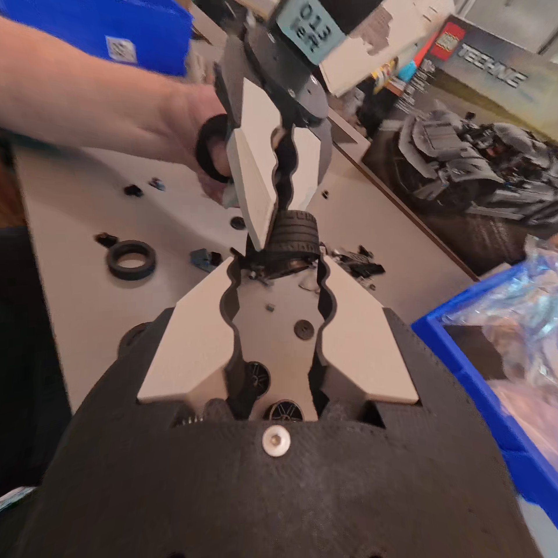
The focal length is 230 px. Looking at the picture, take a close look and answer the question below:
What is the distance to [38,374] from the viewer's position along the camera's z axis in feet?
0.943

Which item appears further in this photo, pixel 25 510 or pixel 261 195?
pixel 25 510

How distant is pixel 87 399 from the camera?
6.1 cm

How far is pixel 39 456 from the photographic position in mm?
261

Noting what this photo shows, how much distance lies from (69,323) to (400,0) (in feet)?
2.293

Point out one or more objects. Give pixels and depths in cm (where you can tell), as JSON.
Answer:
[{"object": "loose tyre ring", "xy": [132, 263]}, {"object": "blue bin", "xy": [471, 371], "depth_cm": 24.0}, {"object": "black tyre", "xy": [294, 234], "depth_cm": 12.1}]

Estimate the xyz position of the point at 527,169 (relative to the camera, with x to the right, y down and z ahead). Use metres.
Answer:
(0.385, -0.170, 0.363)

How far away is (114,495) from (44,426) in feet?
1.175

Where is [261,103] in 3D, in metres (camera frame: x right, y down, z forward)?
(-0.010, -0.103, 0.138)

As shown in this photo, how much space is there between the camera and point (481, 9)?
4.169m

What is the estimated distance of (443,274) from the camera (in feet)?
1.379

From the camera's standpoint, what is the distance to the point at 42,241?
226 mm

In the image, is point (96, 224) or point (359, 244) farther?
point (359, 244)

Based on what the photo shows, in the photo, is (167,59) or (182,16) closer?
(182,16)

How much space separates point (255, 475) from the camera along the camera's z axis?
44mm

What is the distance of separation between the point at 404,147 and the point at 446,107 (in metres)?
0.089

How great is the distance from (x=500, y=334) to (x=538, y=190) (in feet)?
0.885

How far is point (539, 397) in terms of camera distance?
242 mm
